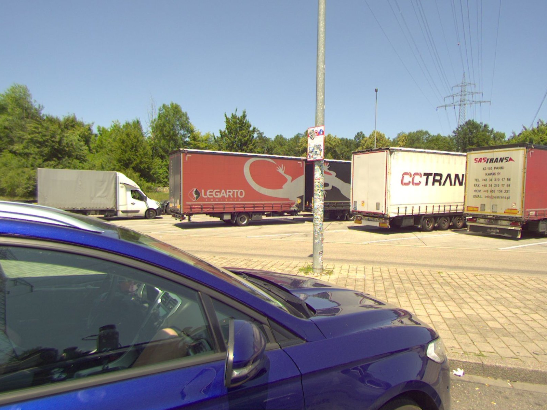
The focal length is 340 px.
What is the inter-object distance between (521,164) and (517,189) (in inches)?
40.5

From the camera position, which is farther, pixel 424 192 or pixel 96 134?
pixel 96 134

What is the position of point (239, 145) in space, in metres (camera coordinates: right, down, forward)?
(-4.47, -7.49, 44.07)

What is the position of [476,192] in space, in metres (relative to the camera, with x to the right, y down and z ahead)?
(9.54, -0.58, 15.86)

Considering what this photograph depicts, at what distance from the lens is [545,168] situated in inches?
601

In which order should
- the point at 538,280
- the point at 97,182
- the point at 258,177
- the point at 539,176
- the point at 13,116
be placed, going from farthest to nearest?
1. the point at 13,116
2. the point at 97,182
3. the point at 258,177
4. the point at 539,176
5. the point at 538,280

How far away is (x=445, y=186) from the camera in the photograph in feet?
59.4

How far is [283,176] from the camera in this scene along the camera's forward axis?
2041 centimetres

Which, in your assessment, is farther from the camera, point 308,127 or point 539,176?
point 539,176

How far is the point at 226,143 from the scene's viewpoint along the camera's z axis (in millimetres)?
43856

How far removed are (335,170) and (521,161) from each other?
34.3 ft

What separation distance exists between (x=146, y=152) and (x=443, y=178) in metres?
31.3

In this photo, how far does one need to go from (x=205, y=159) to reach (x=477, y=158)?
13.3m

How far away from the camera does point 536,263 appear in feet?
28.0

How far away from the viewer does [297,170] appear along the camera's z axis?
20861 millimetres

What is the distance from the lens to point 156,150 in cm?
4477

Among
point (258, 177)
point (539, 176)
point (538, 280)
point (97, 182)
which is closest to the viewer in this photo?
point (538, 280)

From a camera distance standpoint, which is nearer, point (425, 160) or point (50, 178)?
point (425, 160)

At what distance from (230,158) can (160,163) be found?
88.6 feet

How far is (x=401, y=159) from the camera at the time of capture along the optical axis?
53.2ft

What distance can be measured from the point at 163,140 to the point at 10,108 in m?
17.7

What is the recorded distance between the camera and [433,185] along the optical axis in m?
17.6

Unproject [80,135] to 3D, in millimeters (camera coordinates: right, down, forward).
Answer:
(-24988, -8607, 43582)
